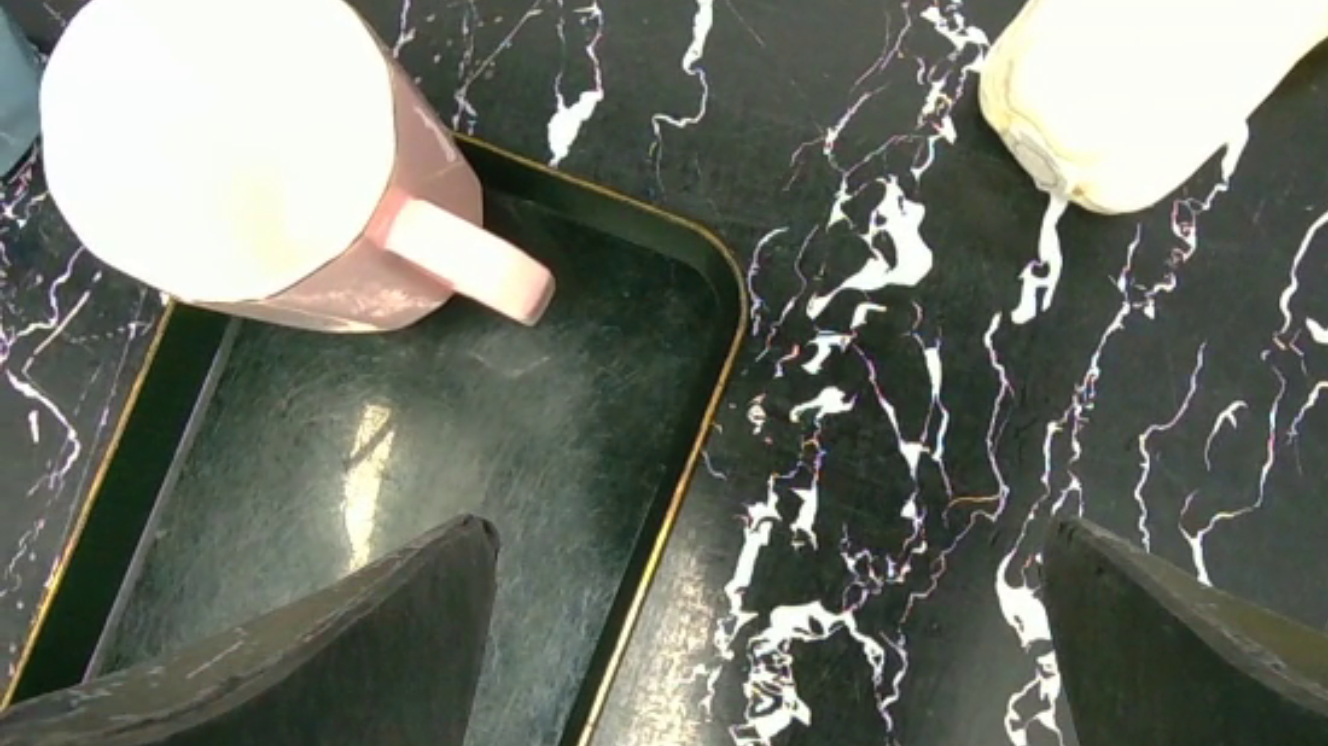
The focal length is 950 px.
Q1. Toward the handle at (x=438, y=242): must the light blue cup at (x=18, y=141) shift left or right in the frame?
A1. right

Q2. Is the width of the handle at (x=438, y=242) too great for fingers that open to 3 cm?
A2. no

